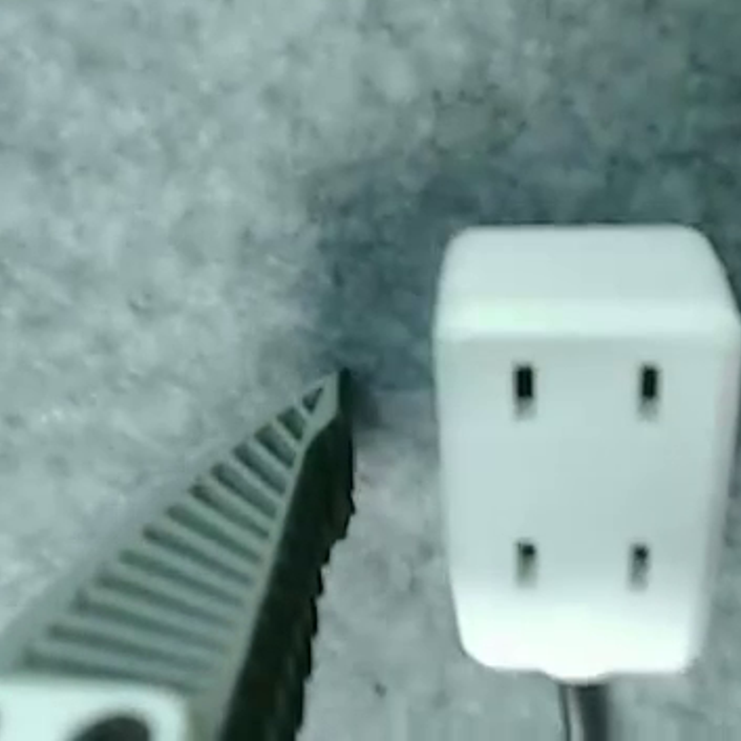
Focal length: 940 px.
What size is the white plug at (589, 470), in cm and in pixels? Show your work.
Actual span ~ 5.2 cm
Endpoints: (589, 227), (589, 679)
Span in pixels = 679 - 227 = 452 px
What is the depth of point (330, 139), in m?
0.113
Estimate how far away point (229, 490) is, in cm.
9.9
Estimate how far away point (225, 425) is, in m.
0.125
